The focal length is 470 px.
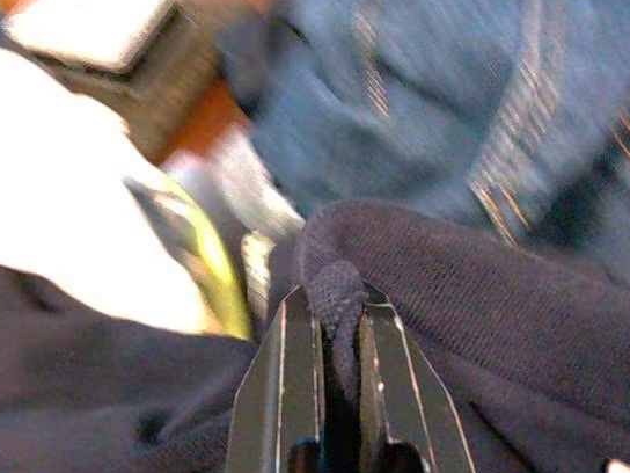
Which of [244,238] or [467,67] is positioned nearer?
[467,67]

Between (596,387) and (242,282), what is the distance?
0.173 m

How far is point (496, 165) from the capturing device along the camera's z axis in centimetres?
16.3

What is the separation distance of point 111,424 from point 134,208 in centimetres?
10.7

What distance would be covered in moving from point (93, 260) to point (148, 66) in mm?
295

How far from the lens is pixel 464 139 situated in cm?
17.0

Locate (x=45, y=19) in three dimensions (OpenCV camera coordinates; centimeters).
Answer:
(-25.4, -20.5, 43.3)

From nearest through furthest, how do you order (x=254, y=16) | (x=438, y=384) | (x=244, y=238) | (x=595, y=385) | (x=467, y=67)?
(x=438, y=384) → (x=595, y=385) → (x=467, y=67) → (x=244, y=238) → (x=254, y=16)

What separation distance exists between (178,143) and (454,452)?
0.367 metres

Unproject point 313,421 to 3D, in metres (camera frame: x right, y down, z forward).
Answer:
(0.000, 0.025, 0.063)

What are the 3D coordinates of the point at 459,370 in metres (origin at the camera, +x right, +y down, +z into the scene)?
(0.031, 0.029, 0.103)

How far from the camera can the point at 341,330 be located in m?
0.081

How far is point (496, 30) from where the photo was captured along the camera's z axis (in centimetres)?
15.7

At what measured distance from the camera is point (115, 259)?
0.166m

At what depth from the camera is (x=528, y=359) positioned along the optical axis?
3.99 inches

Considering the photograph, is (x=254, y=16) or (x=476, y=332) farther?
(x=254, y=16)

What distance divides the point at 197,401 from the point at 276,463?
4.4 centimetres

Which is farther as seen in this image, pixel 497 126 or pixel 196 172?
pixel 196 172

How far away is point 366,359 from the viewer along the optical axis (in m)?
0.075

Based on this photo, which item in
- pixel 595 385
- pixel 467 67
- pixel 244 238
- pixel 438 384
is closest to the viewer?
pixel 438 384

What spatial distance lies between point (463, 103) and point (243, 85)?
257mm

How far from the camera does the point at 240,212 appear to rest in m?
0.274

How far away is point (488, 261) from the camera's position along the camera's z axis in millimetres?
107
